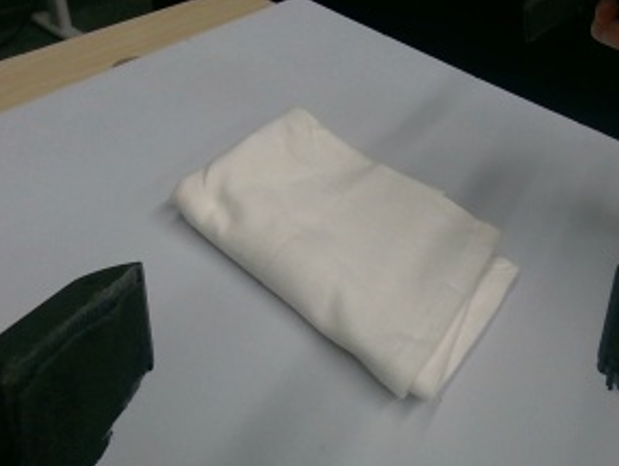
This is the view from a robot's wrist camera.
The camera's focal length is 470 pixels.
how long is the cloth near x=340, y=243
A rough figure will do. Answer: It's 19 cm long.
